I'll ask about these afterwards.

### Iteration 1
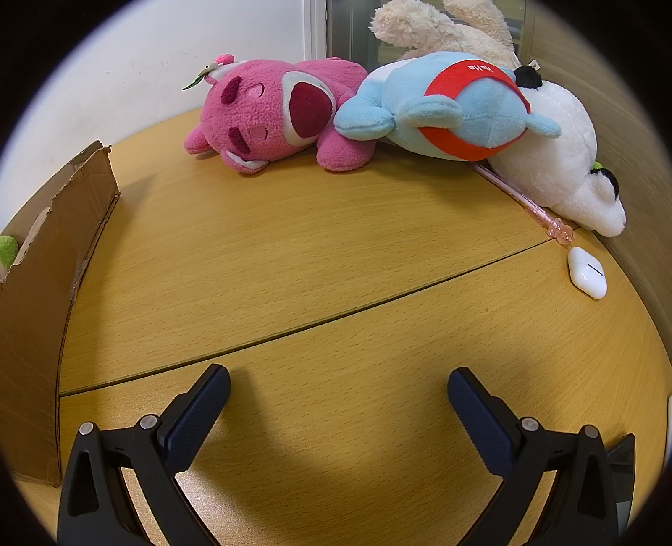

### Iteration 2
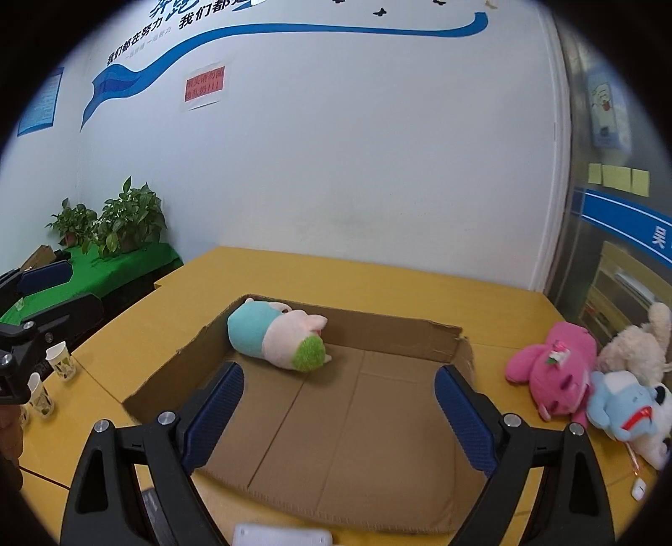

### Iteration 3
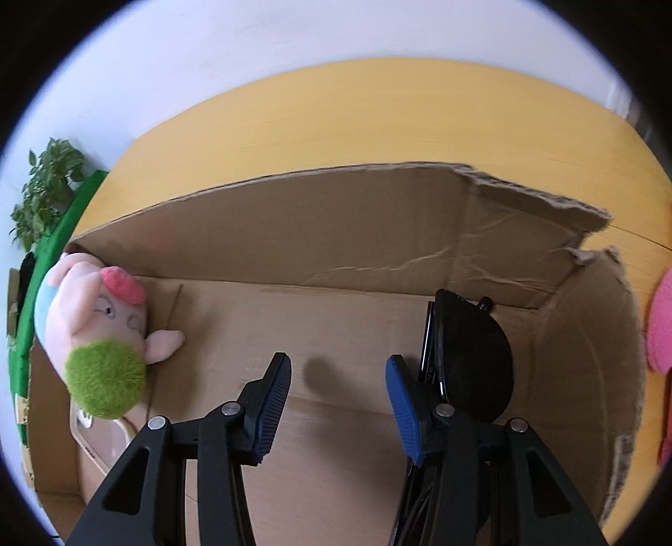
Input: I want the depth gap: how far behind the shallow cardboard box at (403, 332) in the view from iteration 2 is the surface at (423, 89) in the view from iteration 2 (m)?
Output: 0.147
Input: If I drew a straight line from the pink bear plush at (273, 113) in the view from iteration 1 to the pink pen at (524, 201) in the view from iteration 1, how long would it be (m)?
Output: 0.262
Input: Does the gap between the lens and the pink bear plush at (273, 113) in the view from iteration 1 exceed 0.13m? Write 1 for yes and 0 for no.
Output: 1
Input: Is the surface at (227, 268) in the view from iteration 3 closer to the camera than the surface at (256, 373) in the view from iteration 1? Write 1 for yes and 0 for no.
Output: 0
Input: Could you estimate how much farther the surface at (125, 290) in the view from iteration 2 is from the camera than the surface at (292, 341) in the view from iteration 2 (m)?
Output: 0.522
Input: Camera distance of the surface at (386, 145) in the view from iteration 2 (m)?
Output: 0.738
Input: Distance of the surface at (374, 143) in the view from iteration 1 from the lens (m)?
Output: 0.230
